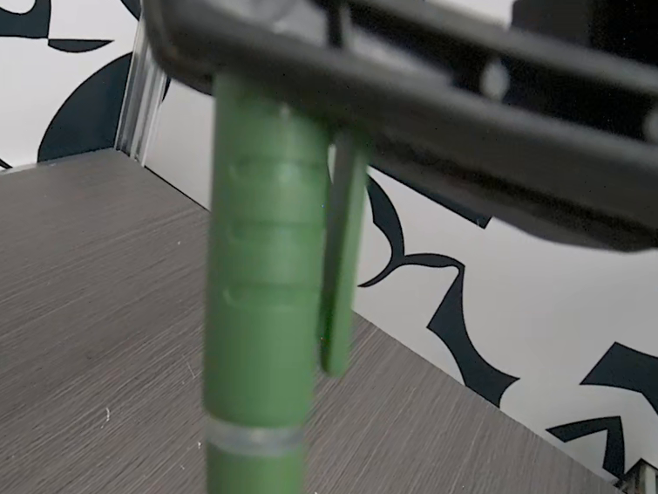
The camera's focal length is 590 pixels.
Prompt: Which is nearer to the camera, would you say: pixel (557,367) or pixel (404,462)? Answer in a sentence.
Response: From the camera's viewpoint, the closer of pixel (557,367) and pixel (404,462) is pixel (404,462).

Prompt: Distance from camera: which is greater, pixel (2,265) or pixel (588,455)? Answer in a sentence.
Response: Of pixel (2,265) and pixel (588,455), the more distant from the viewpoint is pixel (588,455).

Prompt: how far away is pixel (579,418) from the camera in this shot
(Unit: mm) No need to be exact. Answer in a sentence.
Response: The z-distance from the camera to pixel (579,418) is 701 millimetres.

Prompt: Pixel (568,443) — depth, in mm? No need to be exact. Answer in a sentence.
Response: By my estimate, pixel (568,443) is 711 millimetres from the camera.

